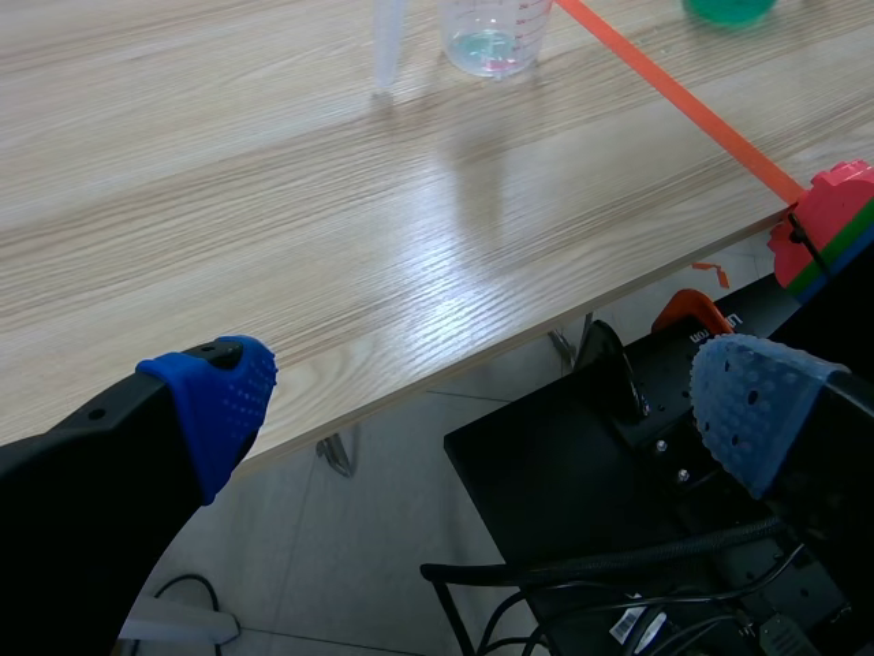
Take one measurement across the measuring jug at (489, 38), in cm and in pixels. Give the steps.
True size ≈ 7.1 cm
Endpoints: (443, 38), (541, 38)
Size in the image = 541 - 443 = 98 px
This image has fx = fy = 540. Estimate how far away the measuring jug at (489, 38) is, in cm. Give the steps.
Depth = focal length · true size / size in the image = 540 · 7.1 / 98 = 39.1 cm
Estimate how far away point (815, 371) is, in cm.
8.0
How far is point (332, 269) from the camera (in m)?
0.31
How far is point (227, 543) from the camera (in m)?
0.91
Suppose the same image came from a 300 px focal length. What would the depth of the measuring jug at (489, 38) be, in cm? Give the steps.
Depth = focal length · true size / size in the image = 300 · 7.1 / 98 = 21.7 cm
